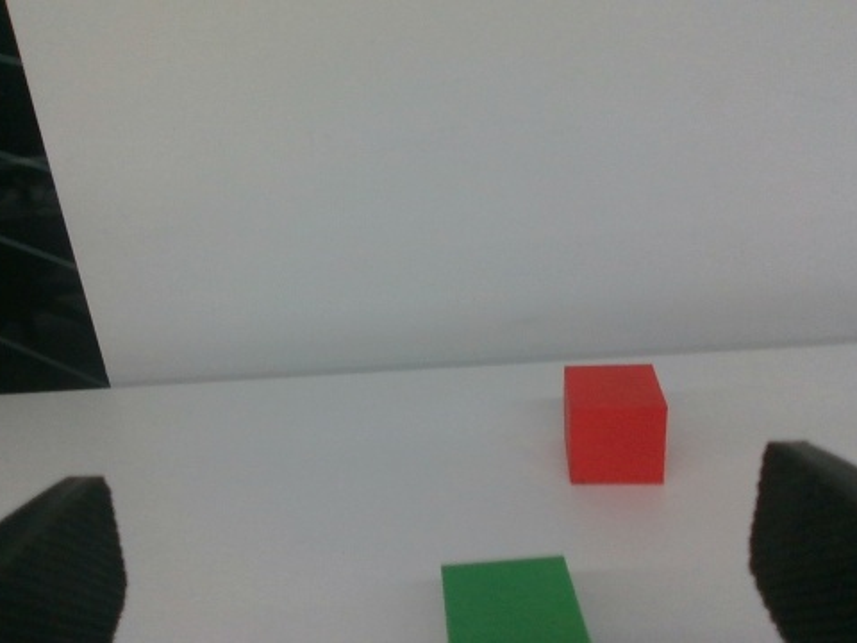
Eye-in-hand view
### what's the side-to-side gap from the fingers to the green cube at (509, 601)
Roughly 0.036m right for the green cube at (509, 601).

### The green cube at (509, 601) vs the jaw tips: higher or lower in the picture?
In the picture, the green cube at (509, 601) appears lower than the jaw tips.

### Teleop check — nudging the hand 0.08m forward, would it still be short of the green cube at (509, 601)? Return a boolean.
True

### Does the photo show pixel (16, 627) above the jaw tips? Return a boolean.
False.

